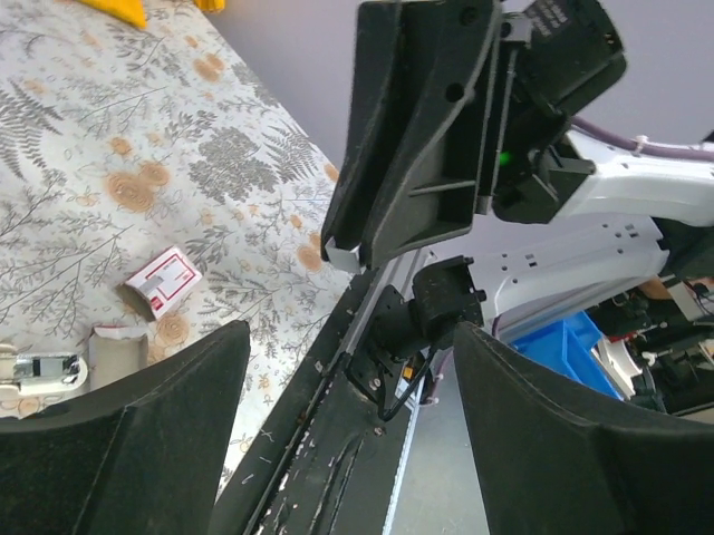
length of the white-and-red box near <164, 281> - 6 centimetres
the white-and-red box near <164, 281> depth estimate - 37 centimetres
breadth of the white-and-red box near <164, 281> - 4 centimetres
